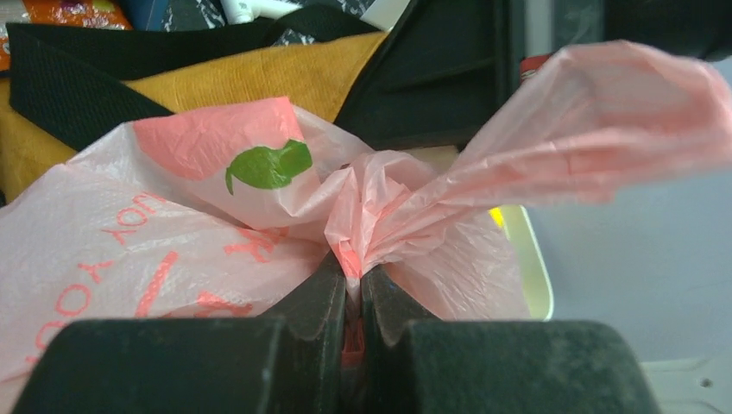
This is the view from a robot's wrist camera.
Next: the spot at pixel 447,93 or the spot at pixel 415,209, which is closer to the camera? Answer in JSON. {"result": "spot at pixel 415,209"}
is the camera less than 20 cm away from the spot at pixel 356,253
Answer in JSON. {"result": true}
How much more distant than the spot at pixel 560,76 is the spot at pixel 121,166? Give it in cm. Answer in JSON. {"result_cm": 2.7}
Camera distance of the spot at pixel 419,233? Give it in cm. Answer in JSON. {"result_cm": 11.7}
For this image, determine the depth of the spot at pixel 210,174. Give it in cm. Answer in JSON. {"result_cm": 11.6}
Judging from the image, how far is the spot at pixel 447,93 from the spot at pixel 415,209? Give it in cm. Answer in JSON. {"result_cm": 5.0}
